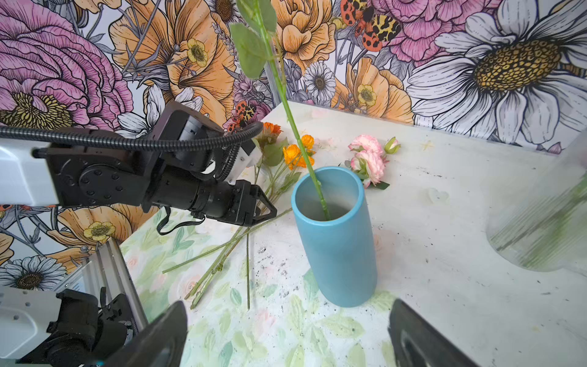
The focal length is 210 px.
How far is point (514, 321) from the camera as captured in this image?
0.876ft

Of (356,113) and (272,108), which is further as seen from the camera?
(272,108)

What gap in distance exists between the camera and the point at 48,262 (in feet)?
1.71

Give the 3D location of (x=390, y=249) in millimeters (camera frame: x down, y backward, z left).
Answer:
(91, -362, -182)

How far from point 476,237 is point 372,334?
8.92 inches

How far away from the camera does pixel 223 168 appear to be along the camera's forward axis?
0.914 feet

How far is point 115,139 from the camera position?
19.8 centimetres

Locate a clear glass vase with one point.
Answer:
[540,228]

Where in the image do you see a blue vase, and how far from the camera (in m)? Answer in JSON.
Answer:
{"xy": [336, 242], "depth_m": 0.194}

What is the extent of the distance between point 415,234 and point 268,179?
1.163ft

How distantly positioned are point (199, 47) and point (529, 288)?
2.719 ft

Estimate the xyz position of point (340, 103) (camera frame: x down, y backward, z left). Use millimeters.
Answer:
(-278, -676, -174)

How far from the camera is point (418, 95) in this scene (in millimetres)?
497

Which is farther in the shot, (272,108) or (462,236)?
(272,108)

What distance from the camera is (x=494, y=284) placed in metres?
0.29

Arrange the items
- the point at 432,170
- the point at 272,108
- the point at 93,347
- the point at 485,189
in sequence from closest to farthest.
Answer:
the point at 93,347 < the point at 485,189 < the point at 432,170 < the point at 272,108

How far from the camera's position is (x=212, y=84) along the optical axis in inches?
25.25

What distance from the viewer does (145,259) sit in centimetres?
51.5

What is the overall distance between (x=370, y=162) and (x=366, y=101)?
0.28m
